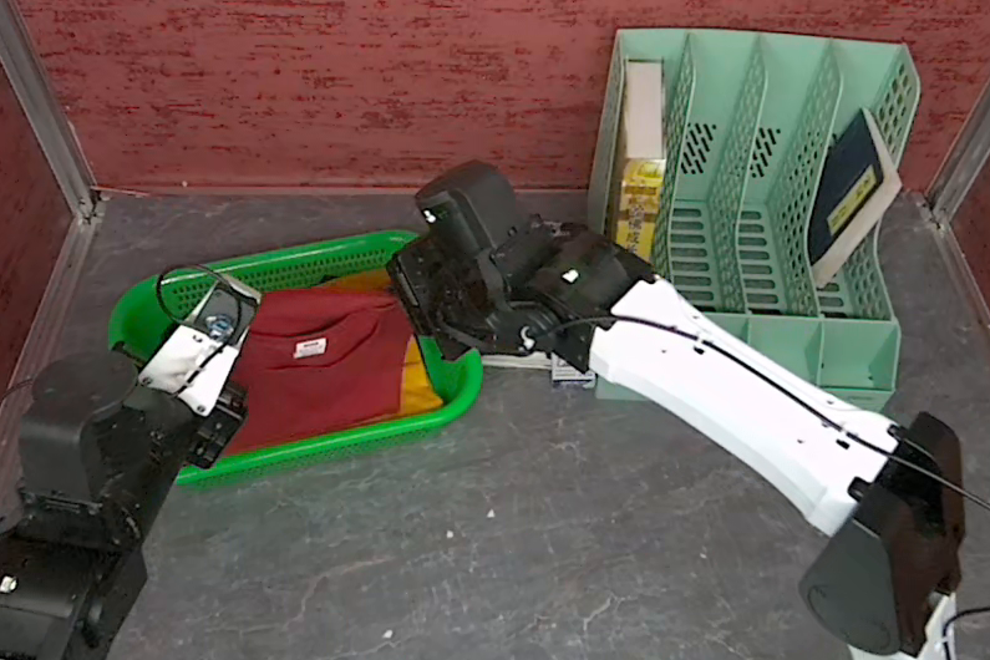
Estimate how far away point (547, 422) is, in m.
1.011
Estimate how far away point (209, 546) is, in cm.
91.8
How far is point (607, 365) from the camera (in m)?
0.576
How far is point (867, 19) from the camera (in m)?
1.059
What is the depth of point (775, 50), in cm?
104.8
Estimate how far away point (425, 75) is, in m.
1.115
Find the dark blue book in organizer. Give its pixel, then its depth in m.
(857, 181), 1.047 m
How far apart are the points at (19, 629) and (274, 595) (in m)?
0.439
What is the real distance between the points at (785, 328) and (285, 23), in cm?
67.1
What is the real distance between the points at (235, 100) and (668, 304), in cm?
76.6
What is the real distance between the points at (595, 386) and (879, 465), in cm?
52.5
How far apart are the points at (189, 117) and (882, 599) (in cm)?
98.4
